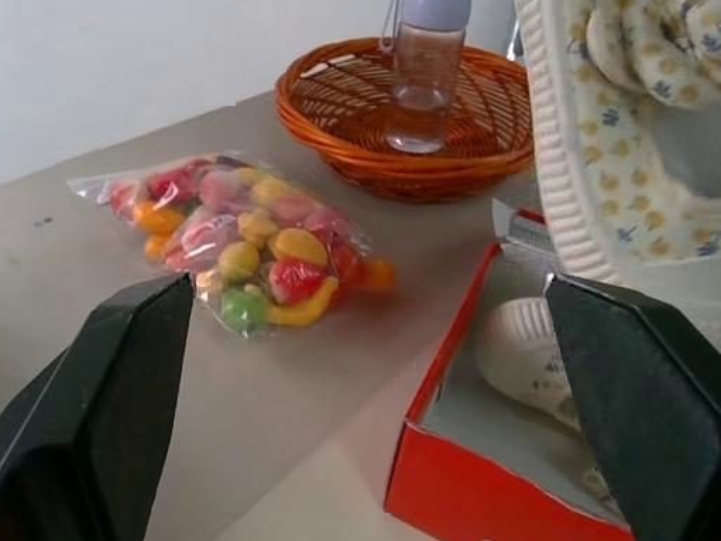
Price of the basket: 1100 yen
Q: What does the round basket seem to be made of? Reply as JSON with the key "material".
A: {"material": "wicker"}
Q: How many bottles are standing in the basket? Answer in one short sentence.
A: There is one bottle in the basket.
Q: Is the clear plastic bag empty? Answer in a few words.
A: No, it isn't empty.
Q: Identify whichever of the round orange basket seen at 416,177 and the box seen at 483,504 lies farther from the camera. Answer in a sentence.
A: Of the round orange basket seen at 416,177 and the box seen at 483,504, the one sitting further away is the round orange basket.
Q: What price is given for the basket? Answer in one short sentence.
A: The basket's price is given as 1100 yen.
